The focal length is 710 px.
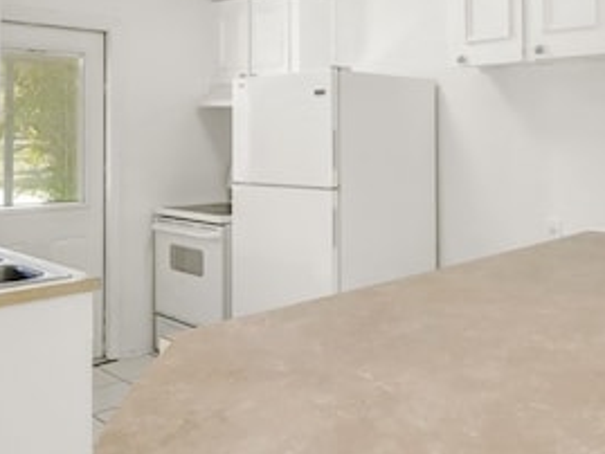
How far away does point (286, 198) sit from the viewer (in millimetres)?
3392

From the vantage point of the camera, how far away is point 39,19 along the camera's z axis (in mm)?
3828

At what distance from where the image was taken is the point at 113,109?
4.15 meters

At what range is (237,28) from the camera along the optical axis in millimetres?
4323

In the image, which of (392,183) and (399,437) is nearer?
(399,437)

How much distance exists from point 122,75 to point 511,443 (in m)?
3.67

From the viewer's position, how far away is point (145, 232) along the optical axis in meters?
4.37

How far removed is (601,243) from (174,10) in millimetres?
2926

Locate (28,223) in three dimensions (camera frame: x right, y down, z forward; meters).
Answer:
(-1.48, -0.04, 4.01)

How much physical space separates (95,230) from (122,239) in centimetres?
16

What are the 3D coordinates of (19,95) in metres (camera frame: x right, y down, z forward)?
(-1.54, -0.73, 3.94)

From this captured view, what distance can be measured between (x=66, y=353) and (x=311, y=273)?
4.16ft

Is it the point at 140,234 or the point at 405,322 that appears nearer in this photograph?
the point at 405,322

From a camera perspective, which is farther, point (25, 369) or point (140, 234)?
point (140, 234)

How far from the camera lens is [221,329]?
1.52 metres

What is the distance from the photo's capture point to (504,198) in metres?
3.32

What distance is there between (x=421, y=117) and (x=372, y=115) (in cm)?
35

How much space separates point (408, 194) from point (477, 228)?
1.25 feet

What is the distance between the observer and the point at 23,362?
2.23 m

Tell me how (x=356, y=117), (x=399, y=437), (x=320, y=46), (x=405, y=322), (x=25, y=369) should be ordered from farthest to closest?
1. (x=320, y=46)
2. (x=356, y=117)
3. (x=25, y=369)
4. (x=405, y=322)
5. (x=399, y=437)

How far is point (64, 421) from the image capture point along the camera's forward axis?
2.35 meters

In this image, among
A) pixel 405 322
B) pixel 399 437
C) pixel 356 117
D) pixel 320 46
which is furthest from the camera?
pixel 320 46

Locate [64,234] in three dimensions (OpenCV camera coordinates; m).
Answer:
(-1.33, 0.03, 4.14)
